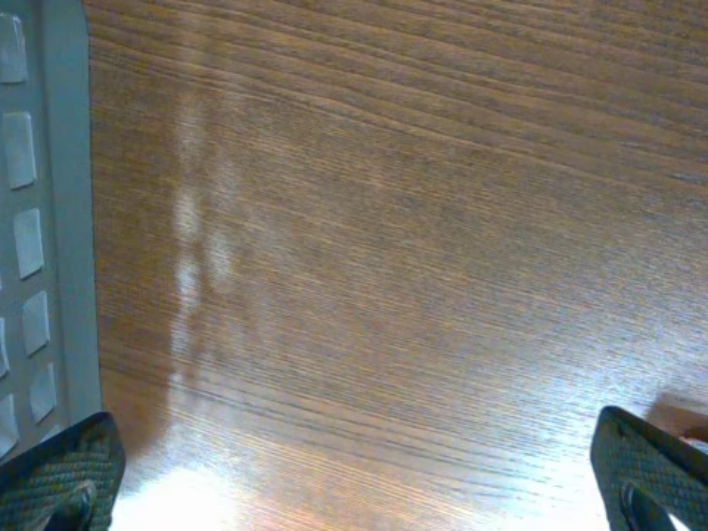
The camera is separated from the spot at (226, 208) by 22 centimetres.
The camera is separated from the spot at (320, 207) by 21 centimetres.
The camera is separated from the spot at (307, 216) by 21 centimetres.
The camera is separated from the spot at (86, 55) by 21 centimetres.
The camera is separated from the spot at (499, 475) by 24 centimetres.
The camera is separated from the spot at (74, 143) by 21 centimetres.
